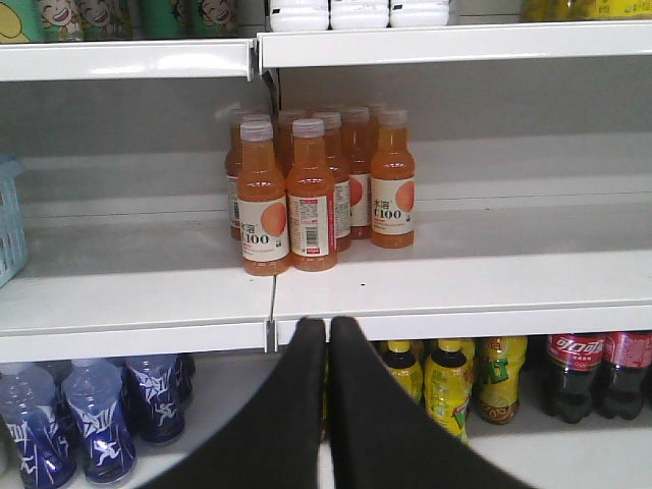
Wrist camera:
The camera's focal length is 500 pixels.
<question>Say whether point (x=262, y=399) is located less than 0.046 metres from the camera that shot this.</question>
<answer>no</answer>
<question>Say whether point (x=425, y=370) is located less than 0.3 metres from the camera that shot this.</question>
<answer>no</answer>
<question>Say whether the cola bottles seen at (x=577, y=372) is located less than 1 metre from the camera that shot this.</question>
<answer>yes</answer>
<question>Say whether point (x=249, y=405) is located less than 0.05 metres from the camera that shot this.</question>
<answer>no</answer>
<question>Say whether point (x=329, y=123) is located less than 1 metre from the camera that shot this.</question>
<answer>yes</answer>
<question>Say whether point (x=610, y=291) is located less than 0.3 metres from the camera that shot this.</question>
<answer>no</answer>
